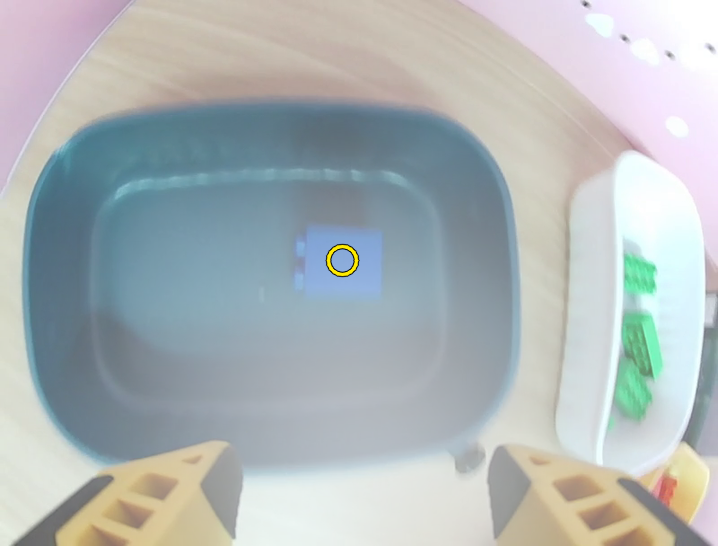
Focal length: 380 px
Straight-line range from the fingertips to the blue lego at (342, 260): 0.11 meters.
